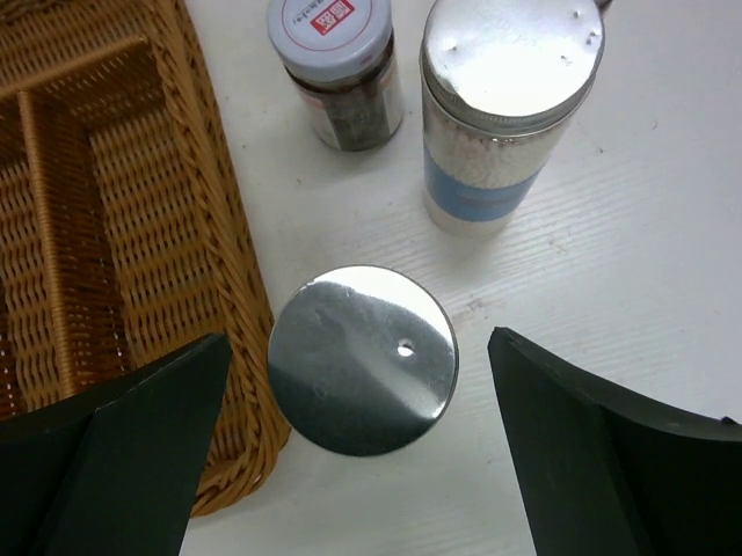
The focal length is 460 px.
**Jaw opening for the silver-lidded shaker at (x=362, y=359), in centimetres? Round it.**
6 centimetres.

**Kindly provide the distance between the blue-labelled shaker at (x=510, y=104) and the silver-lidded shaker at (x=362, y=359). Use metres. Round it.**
0.09 metres.

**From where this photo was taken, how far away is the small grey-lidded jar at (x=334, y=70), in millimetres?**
216 millimetres.

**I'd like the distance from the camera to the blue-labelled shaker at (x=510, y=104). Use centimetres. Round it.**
14 centimetres.

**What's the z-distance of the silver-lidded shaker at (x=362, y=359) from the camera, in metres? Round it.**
0.13 metres.

